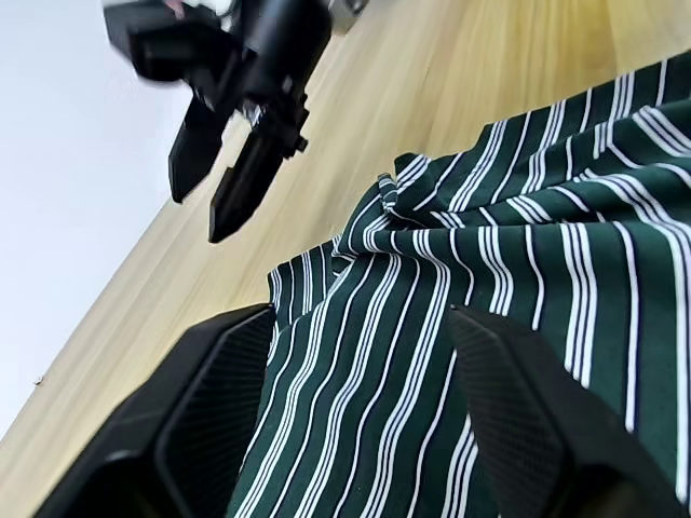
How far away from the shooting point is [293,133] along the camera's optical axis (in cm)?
21.4

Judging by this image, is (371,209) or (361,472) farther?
(371,209)

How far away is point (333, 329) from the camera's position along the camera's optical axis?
237 millimetres

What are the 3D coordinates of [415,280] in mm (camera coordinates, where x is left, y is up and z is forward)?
(-41, 0, 210)

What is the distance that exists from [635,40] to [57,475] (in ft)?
2.304

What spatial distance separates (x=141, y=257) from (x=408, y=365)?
69.3cm

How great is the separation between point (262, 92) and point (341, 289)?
0.458 feet

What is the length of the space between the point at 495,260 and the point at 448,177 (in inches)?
3.74

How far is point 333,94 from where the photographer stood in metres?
0.537

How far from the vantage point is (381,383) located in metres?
0.191

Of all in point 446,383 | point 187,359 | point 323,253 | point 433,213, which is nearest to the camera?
point 187,359

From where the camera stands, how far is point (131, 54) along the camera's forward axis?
157 millimetres

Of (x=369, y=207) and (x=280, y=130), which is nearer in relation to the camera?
(x=280, y=130)

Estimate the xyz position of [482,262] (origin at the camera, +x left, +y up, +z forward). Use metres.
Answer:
(-0.071, 0.009, 0.177)

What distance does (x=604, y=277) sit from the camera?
0.473 feet

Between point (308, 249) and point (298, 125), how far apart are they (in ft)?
0.430

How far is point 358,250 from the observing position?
25.4 cm

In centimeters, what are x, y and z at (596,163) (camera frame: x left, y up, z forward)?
(-13.1, 6.2, 17.5)

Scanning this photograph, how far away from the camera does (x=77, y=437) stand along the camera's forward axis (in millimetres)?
409

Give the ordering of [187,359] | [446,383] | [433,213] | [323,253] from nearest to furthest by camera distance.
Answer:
[187,359] < [446,383] < [433,213] < [323,253]

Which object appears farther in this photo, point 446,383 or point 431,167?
point 431,167

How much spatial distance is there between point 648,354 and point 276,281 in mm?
271

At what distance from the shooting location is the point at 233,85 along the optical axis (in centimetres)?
19.1
